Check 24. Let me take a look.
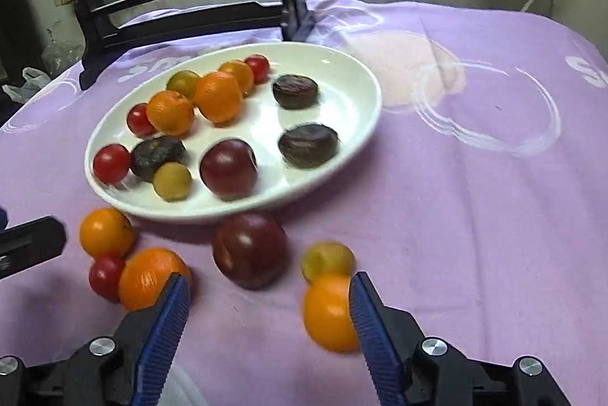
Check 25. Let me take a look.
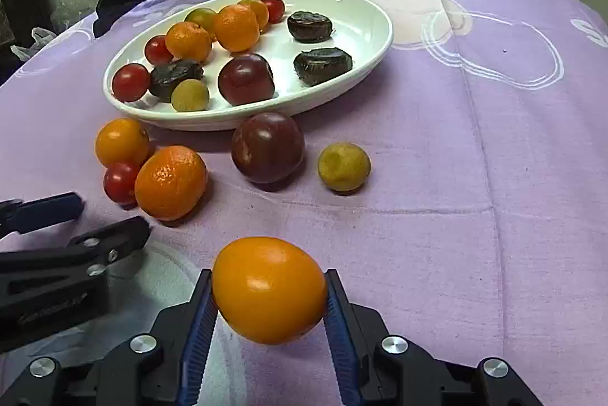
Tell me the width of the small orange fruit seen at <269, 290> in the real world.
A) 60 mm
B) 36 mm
B) 36 mm
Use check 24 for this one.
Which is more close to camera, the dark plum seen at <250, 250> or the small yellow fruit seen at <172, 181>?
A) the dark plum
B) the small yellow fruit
A) the dark plum
